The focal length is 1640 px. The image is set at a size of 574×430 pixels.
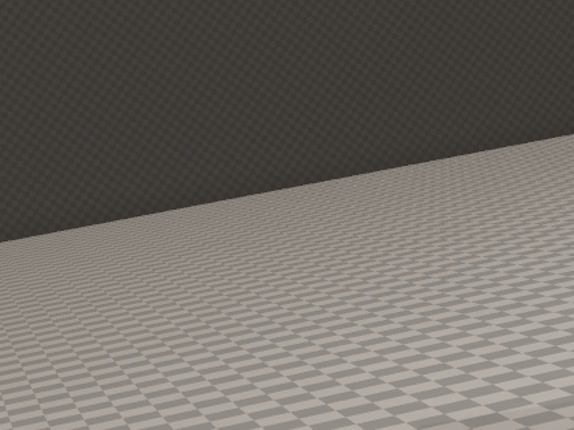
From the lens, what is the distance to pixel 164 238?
9.007 ft

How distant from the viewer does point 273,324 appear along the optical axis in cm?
163.8

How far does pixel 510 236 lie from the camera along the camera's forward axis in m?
1.994

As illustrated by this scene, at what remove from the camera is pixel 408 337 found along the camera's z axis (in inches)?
56.49

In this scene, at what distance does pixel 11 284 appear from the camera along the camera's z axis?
2432 millimetres

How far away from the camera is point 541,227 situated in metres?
2.032

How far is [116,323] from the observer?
183.9cm
